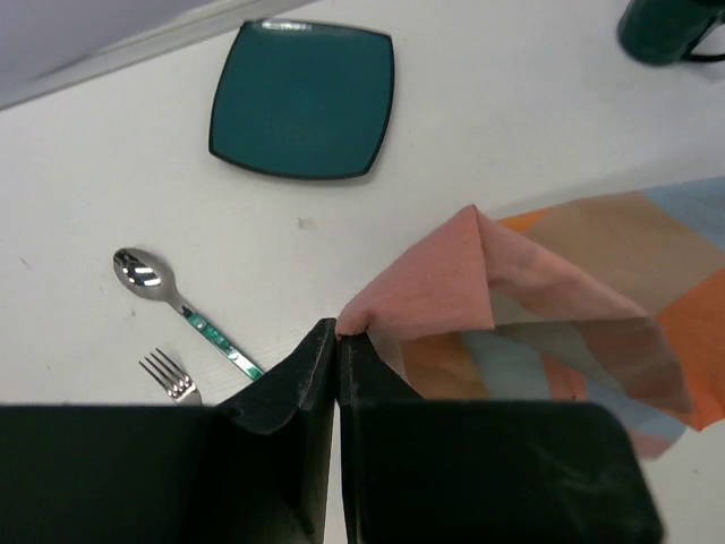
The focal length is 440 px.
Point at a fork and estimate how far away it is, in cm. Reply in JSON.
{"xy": [170, 373], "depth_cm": 42.0}
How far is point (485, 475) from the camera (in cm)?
3.1
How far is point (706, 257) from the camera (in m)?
0.297
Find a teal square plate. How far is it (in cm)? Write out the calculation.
Location: (303, 100)
Endpoints: (218, 87), (390, 112)
Apparent span = √((390 - 218)² + (112 - 87)²) = 174 px
Actual span ≈ 18.5 cm
Distance = focal length × actual span / apparent span = 440 × 18.5 / 174 = 46.8 cm
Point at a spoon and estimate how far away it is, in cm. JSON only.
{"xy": [181, 307], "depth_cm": 43.1}
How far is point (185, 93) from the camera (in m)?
0.492
